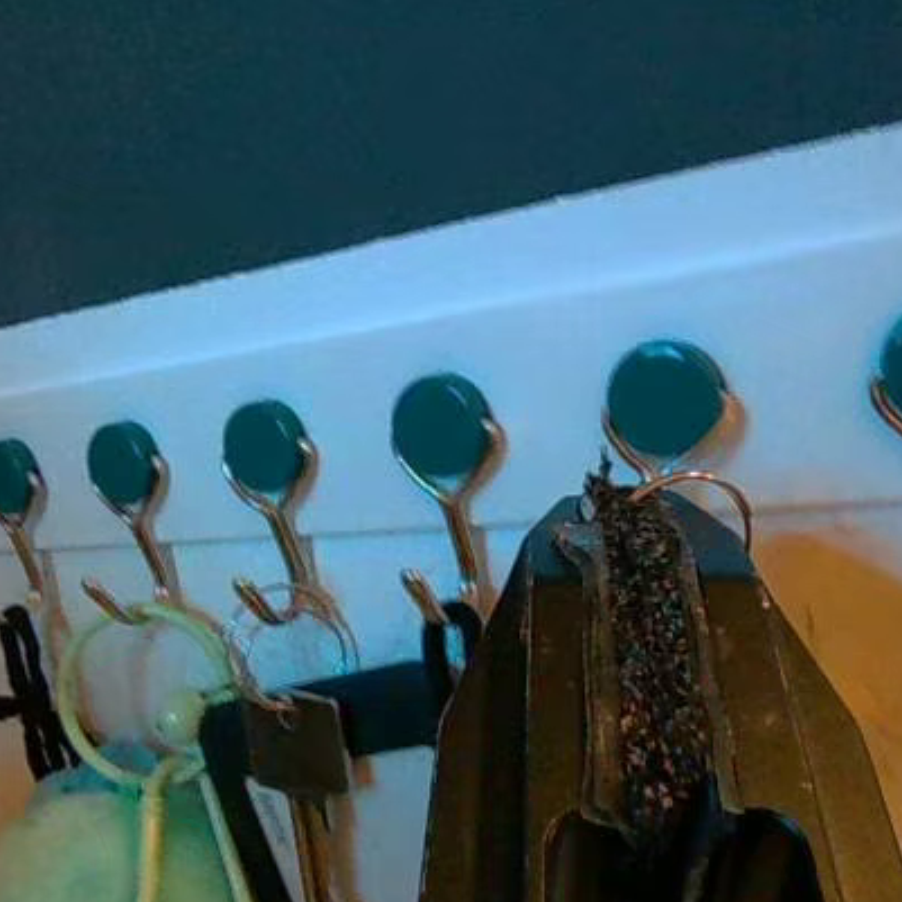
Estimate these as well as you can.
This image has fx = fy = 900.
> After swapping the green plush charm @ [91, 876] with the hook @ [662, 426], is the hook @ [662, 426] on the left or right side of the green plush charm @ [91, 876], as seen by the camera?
left
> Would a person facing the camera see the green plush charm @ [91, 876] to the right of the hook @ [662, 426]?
yes
